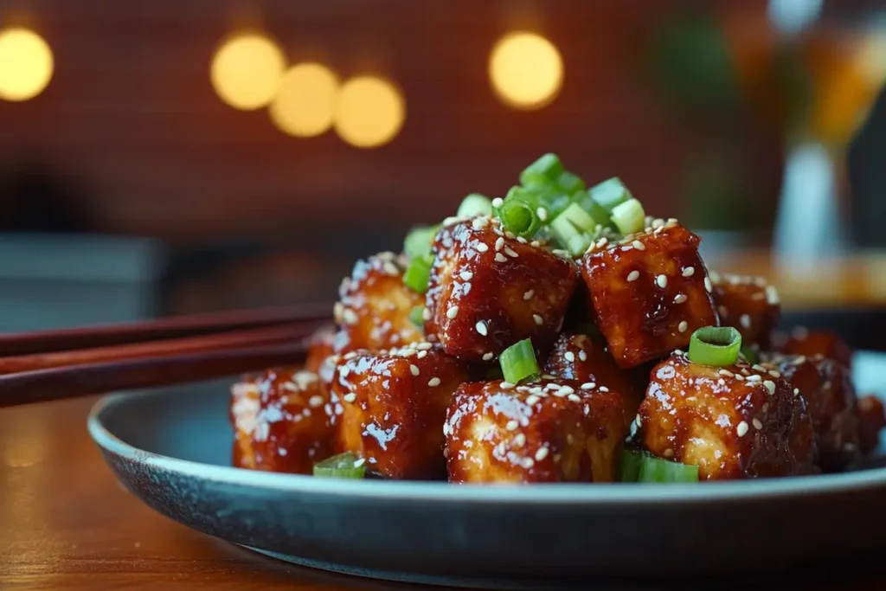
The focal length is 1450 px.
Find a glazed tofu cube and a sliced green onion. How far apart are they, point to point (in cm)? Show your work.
Glazed tofu cube: pixel (533, 433), depth ≈ 23.0 cm
Sliced green onion: pixel (655, 469), depth ≈ 24.1 cm
Gap across the image ≈ 2.2 cm
Depth gap = 24.1 − 23.0 = 1.1 cm
Distance = √(gap across the image² + depth gap²) = √(2.2² + 1.1²) = 2.5 cm
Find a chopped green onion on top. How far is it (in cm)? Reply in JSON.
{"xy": [715, 345], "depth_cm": 25.6}
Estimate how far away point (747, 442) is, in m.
0.240
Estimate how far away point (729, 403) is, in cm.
24.4
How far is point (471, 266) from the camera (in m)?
0.260
